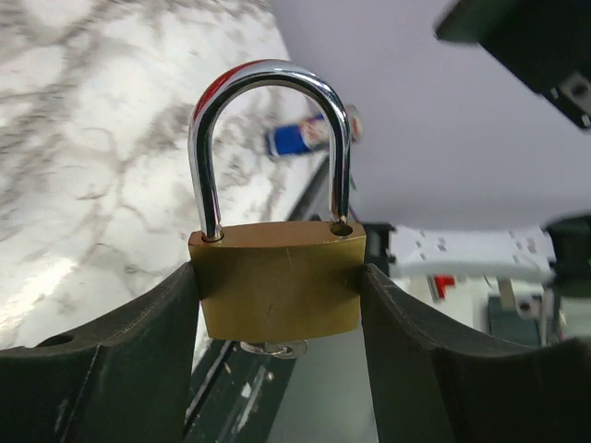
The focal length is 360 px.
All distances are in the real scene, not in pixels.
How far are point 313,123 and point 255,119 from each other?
0.292 ft

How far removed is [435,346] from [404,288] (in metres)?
1.028

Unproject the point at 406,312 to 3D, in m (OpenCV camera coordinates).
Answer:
(0.028, 0.022, 0.092)

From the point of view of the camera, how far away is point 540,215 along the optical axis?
2.389 ft

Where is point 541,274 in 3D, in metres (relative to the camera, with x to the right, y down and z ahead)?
(0.292, 0.058, 0.429)

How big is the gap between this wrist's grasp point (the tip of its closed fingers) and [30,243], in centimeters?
20.8

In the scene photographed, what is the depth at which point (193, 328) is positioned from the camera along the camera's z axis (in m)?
0.126

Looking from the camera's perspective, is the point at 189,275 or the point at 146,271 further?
the point at 146,271

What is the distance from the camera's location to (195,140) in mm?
116

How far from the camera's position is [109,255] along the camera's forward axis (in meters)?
0.301

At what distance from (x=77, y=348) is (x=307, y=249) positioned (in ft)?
0.265

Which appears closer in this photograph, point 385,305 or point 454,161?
point 385,305

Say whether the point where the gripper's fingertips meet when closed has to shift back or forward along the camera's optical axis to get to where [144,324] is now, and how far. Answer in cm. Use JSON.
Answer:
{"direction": "back", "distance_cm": 6.3}

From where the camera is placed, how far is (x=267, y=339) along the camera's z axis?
15.1cm

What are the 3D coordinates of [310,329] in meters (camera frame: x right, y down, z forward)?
(0.005, 0.043, 0.149)

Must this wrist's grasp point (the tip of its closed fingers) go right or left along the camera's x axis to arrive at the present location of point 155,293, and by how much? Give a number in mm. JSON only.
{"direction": "left", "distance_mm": 37}

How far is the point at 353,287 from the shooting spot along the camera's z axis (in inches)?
5.67

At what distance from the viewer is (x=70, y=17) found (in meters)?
0.297

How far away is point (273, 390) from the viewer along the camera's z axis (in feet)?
1.548

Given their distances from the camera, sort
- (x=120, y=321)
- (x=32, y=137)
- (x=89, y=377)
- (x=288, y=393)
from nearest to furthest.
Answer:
(x=89, y=377)
(x=120, y=321)
(x=32, y=137)
(x=288, y=393)

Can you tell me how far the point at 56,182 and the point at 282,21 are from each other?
1.709ft

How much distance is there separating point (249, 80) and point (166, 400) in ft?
0.314

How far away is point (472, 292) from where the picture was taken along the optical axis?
8.825 ft

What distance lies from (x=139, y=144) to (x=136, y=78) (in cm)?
6.5

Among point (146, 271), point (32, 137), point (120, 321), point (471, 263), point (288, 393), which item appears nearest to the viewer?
point (120, 321)

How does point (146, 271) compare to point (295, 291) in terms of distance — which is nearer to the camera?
point (295, 291)

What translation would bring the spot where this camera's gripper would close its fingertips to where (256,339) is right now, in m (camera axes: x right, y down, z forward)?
(-0.011, 0.028, 0.001)
